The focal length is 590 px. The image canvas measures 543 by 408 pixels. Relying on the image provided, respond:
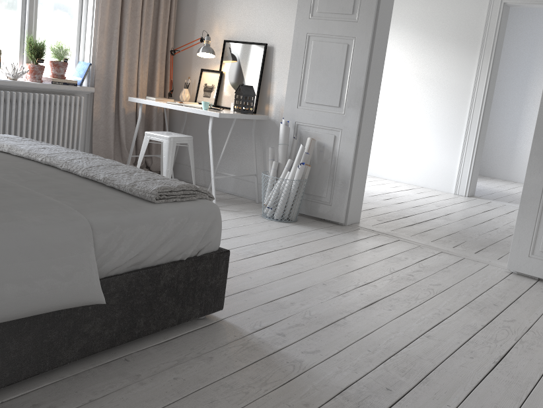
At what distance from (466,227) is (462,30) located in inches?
116

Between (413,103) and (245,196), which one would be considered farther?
(413,103)

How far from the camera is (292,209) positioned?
468 centimetres

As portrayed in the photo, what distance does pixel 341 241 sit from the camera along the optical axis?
4273 mm

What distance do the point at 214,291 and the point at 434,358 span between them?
985 millimetres

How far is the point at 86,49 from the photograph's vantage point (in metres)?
5.16

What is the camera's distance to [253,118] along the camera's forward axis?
16.3ft

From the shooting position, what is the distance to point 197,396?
198cm

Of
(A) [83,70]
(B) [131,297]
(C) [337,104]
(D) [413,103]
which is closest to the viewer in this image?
(B) [131,297]

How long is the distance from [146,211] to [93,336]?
48 centimetres

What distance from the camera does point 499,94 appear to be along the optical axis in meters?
9.51

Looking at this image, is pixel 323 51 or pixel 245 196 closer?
pixel 323 51

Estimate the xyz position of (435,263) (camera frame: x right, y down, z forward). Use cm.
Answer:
(112, 41, 400)

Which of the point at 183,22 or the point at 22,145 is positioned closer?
the point at 22,145

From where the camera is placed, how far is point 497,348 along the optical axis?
268 centimetres

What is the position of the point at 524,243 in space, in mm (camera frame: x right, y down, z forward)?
(1695, 266, 3906)

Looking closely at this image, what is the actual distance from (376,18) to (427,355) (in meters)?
2.84

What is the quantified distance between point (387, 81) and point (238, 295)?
5.46 m

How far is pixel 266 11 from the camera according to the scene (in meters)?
5.07

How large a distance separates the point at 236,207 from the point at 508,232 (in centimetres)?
252

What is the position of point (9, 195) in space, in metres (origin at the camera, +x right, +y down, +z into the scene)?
(-0.88, -0.03, 1.98)

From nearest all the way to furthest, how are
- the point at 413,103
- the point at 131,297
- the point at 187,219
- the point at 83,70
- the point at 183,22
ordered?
the point at 131,297
the point at 187,219
the point at 83,70
the point at 183,22
the point at 413,103

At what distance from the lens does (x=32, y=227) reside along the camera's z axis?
1.83 meters
